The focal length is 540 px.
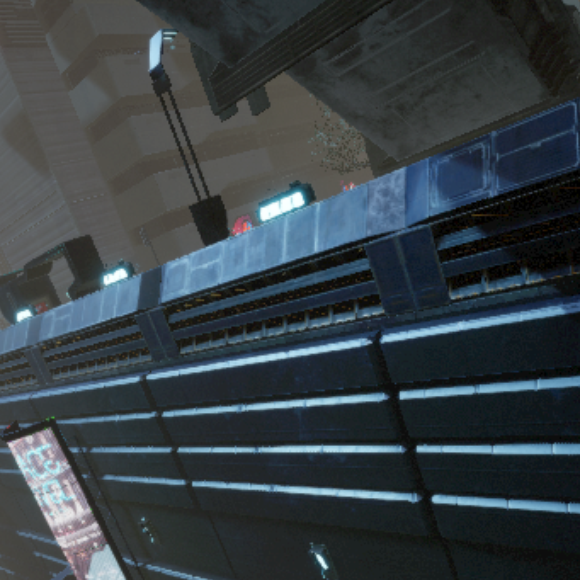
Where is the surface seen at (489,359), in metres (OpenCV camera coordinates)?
(2.60, 1.00, 7.62)

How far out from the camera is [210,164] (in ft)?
109

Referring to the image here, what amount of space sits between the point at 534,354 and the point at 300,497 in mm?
5332

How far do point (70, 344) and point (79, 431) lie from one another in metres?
2.57

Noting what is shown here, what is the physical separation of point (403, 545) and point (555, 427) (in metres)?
3.83

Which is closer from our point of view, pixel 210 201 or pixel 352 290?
pixel 352 290

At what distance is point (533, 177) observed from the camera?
733 cm

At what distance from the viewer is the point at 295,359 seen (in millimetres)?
9422

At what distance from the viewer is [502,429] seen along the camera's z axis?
7780mm

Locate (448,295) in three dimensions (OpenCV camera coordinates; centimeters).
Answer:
(217, 15, 814)

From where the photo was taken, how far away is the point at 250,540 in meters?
12.1

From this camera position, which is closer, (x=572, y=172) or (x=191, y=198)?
(x=572, y=172)

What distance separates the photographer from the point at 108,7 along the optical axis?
29678mm

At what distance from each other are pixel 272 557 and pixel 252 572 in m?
1.12

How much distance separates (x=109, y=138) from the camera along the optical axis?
3059 cm

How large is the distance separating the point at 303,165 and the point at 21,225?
2129 cm

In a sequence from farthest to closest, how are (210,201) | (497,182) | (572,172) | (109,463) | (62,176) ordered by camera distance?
(62,176), (109,463), (210,201), (497,182), (572,172)

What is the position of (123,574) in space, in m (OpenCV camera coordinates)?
(-5.14, 8.78, 15.15)

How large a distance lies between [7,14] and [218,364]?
2789 centimetres

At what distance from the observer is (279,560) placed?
1171 cm

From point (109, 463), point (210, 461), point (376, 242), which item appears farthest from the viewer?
point (109, 463)

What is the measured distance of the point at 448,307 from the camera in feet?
26.8
